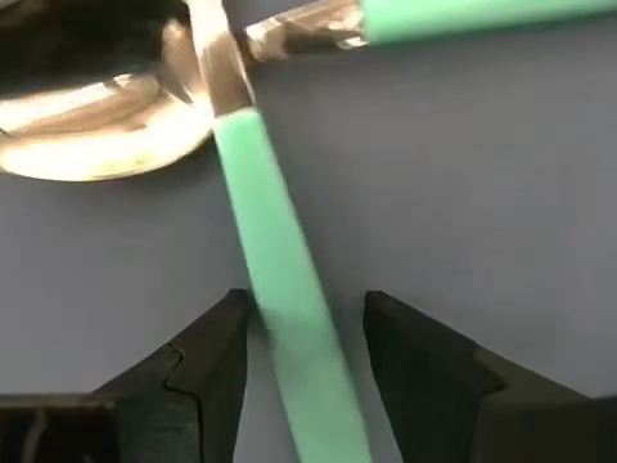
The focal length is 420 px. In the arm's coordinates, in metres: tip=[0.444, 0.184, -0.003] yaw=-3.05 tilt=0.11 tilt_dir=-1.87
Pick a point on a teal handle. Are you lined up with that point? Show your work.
Teal handle: pixel (274, 296)
Where the gripper would land: (309, 308)
Offset right in the picture: about -0.009 m
Offset up in the picture: about 0.009 m
Picture right, in the arm's axes = (cos(yaw), sin(yaw)) = (cos(-3.05), sin(-3.05)) = (-0.996, -0.091)
Picture up, in the arm's axes = (-sin(yaw), cos(yaw)) = (0.091, -0.996)
Move = offset right * picture right + offset up * picture up = -0.009 * (-0.996, -0.091) + 0.009 * (0.091, -0.996) = (0.010, -0.008) m
Goal = tip + move = (0.444, 0.184) + (0.010, -0.008) = (0.454, 0.176) m
Length of the move = sqrt(0.010^2 + (-0.008)^2) = 0.013 m
Lined up (within 0.02 m)? 0.013 < 0.02, so yes
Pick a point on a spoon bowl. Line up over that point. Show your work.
Spoon bowl: pixel (62, 104)
Where the gripper would land: (309, 308)
Offset right in the picture: about -0.054 m
Offset up in the picture: about 0.051 m
Picture right, in the arm's axes = (cos(yaw), sin(yaw)) = (cos(-3.05), sin(-3.05)) = (-0.996, -0.091)
Picture up, in the arm's axes = (-sin(yaw), cos(yaw)) = (0.091, -0.996)
Move = offset right * picture right + offset up * picture up = -0.054 * (-0.996, -0.091) + 0.051 * (0.091, -0.996) = (0.058, -0.046) m
Goal = tip + move = (0.444, 0.184) + (0.058, -0.046) = (0.502, 0.138) m
Length of the move = sqrt(0.058^2 + (-0.046)^2) = 0.074 m
Lined up before moving (within 0.02 m)? 0.074 >= 0.02, so no
